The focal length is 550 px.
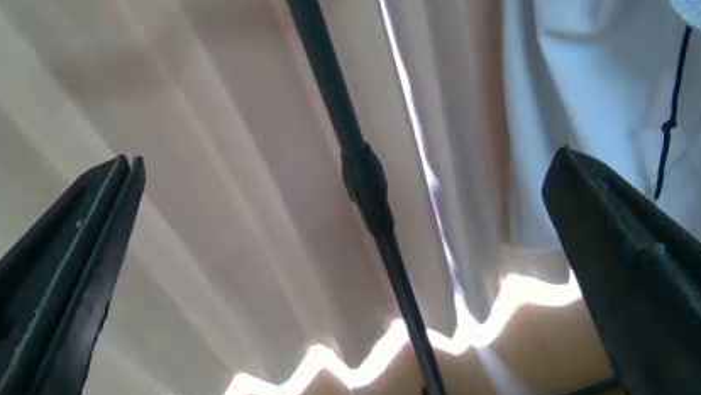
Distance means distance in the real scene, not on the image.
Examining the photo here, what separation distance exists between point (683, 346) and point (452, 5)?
65.2 centimetres

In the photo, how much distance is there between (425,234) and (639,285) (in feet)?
2.923

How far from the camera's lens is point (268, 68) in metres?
0.703

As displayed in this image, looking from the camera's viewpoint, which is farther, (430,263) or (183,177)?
(430,263)

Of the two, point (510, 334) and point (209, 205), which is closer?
point (209, 205)

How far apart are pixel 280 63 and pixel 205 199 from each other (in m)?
0.255

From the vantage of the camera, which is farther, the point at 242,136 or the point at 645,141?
the point at 242,136

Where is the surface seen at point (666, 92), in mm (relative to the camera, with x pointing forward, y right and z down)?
(509, 280, -94)

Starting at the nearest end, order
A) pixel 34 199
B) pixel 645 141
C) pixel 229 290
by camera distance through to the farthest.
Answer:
pixel 645 141
pixel 34 199
pixel 229 290

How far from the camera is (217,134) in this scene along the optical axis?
75.7cm

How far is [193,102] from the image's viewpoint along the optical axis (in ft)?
2.347

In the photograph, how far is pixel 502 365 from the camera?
121.4 cm

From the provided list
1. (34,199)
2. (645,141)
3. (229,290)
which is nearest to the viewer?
(645,141)

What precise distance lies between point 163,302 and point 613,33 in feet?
2.696

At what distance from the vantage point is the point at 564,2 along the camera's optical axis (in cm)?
50.9

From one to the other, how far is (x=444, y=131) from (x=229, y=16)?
1.187 feet

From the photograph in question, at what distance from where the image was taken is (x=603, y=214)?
0.423ft

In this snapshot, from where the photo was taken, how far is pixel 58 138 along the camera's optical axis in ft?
2.327

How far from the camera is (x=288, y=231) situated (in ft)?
3.025

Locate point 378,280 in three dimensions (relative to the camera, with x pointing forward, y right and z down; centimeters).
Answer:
(107.4, 5.2, 16.1)

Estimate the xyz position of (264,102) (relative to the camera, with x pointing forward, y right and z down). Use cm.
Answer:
(73.5, -11.6, -12.8)

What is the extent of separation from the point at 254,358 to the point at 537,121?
819mm

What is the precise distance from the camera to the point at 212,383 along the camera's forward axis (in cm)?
121.6
